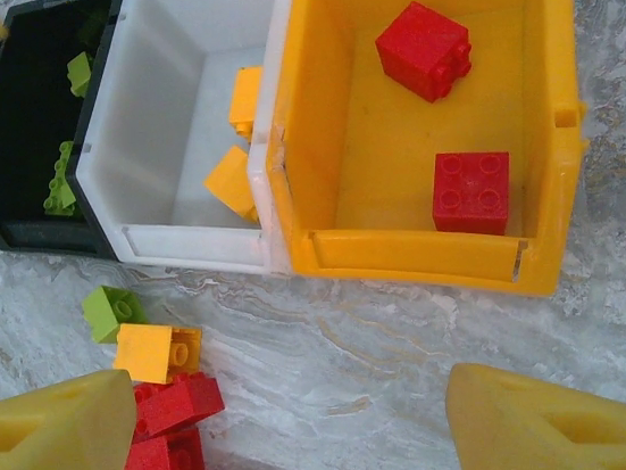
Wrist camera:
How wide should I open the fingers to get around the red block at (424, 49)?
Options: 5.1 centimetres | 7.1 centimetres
5.1 centimetres

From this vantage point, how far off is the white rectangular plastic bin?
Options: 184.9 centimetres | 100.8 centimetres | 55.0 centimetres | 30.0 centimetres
30.0 centimetres

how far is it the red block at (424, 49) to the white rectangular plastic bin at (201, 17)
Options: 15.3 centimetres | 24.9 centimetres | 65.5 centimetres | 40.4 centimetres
15.3 centimetres

